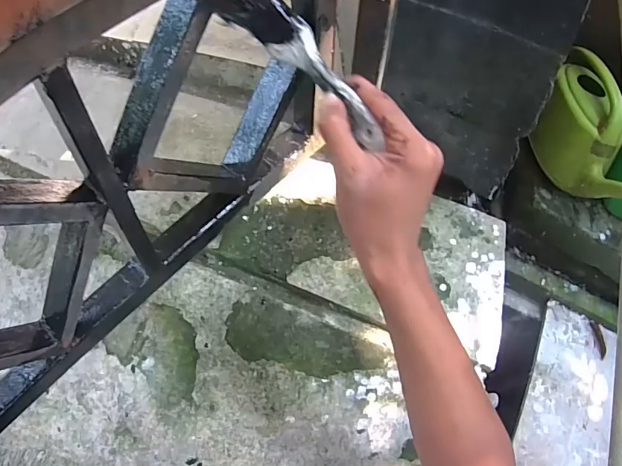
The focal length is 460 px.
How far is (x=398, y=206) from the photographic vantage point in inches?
11.66

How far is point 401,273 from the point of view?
12.31 inches

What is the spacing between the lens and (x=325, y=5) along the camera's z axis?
43.8 cm

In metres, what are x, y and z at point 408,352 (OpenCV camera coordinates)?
(0.074, 0.087, 0.326)

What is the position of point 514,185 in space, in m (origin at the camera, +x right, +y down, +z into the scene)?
(0.369, -0.086, 0.766)

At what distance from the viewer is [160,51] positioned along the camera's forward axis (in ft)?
1.063

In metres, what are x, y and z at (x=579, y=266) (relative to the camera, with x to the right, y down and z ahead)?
(0.509, 0.057, 0.755)

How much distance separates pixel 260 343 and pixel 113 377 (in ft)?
0.740

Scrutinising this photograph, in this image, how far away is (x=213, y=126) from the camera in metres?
0.717

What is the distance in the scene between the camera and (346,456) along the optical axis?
1.794 feet

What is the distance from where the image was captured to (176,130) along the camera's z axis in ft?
2.370

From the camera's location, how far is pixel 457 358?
328 mm

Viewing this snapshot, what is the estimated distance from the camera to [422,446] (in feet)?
1.131

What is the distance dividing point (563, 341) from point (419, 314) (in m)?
0.587

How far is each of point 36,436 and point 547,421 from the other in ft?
2.743
